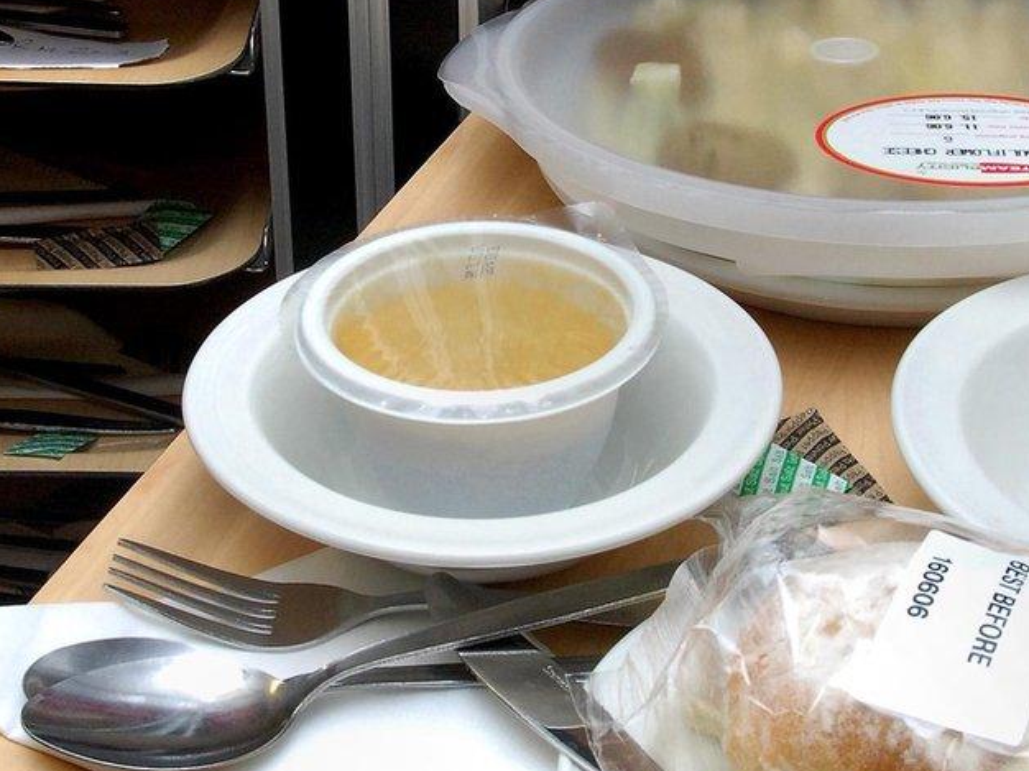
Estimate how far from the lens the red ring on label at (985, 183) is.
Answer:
About 70.8cm from the camera.
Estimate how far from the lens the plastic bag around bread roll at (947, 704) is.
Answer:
About 49.0cm from the camera.
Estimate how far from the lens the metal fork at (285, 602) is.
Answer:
About 57.2cm from the camera.
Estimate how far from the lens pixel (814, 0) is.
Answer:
About 85.2cm from the camera.
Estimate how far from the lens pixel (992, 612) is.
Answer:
About 50.8cm from the camera.
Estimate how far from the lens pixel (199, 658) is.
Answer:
About 54.4cm from the camera.
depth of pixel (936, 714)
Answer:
Around 48.8cm.
